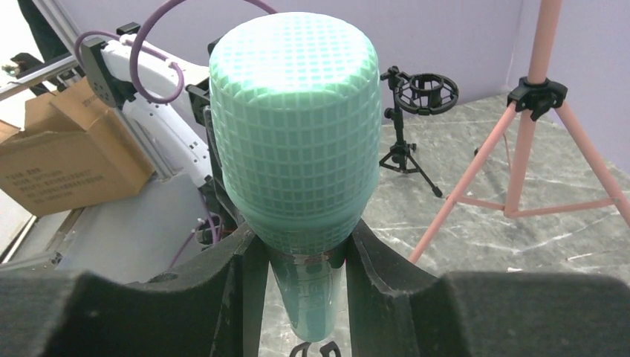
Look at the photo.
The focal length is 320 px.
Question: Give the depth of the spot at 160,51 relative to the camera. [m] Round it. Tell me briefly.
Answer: Depth: 0.48 metres.

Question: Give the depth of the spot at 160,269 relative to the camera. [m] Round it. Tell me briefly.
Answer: Depth: 0.67 metres.

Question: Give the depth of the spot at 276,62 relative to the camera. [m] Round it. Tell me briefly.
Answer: Depth: 0.07 metres.

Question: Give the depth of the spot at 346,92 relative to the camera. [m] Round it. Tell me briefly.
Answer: Depth: 0.07 metres.

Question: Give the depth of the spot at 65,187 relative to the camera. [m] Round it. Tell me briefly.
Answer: Depth: 0.87 metres.

